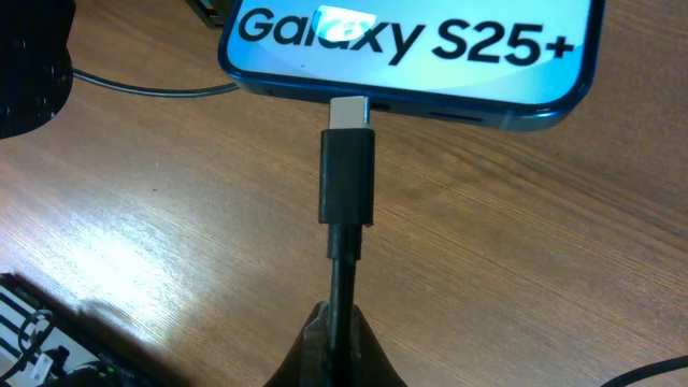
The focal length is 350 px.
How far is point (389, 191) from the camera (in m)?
0.334
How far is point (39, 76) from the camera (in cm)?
14.8
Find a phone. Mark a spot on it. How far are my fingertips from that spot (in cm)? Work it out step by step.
Where the fingertips would meet: at (340, 320), depth ≈ 9.5 cm
Phone: at (481, 62), depth ≈ 6.7 cm
Ahead = object depth - fingertip depth = 6.7 - 9.5 = -2.8 cm
Right of the fingertips ≈ 2.7 cm
Down from the fingertips ≈ -6.0 cm
Total distance = √(ahead² + right² + down²) = √((-2.8)² + 2.7² + (-6.0)²) = 7.2 cm
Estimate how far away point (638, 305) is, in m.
0.279
